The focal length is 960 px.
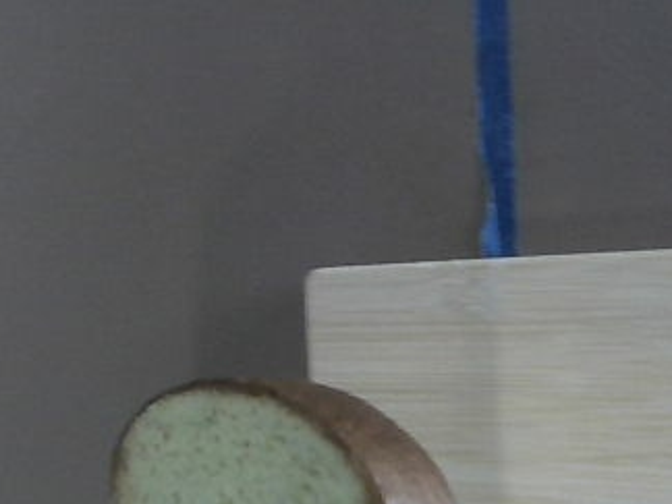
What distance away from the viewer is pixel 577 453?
0.253 metres

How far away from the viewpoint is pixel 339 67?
30.1cm

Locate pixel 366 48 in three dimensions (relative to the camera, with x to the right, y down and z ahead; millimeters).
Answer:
(9, -63, 298)

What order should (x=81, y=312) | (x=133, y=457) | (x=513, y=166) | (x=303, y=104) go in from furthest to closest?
(x=81, y=312), (x=303, y=104), (x=513, y=166), (x=133, y=457)

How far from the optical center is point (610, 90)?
270mm

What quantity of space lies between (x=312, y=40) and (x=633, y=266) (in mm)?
124

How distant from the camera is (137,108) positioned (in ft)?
1.082

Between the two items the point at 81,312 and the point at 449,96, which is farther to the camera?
the point at 81,312

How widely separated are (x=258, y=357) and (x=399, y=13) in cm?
11.7

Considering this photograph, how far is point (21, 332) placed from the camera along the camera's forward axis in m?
0.348

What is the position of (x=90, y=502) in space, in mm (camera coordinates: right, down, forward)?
(-86, 88, 335)

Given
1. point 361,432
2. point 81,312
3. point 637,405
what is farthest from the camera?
point 81,312

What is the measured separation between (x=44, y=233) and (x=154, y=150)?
0.054 m

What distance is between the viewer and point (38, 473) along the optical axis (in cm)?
34.4

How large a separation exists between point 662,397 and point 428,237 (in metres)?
0.082

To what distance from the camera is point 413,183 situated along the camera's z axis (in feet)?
0.953

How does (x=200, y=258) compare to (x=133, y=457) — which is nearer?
(x=133, y=457)

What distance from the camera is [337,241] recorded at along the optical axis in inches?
11.80

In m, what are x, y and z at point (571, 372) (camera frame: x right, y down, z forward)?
(0.062, 0.032, 0.254)

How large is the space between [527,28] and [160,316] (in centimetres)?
15.1

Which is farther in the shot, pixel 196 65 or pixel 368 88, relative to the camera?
pixel 196 65

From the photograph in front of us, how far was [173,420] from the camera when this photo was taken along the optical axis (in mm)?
195

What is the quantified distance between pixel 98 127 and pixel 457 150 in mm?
130
